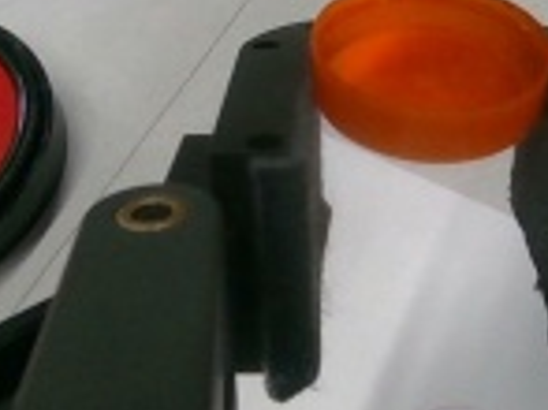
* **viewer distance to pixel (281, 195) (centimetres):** 8
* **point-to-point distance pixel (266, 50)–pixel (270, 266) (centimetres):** 3
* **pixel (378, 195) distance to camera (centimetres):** 17
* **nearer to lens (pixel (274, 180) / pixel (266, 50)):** pixel (274, 180)
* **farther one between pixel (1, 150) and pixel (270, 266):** pixel (1, 150)
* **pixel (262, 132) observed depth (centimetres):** 8
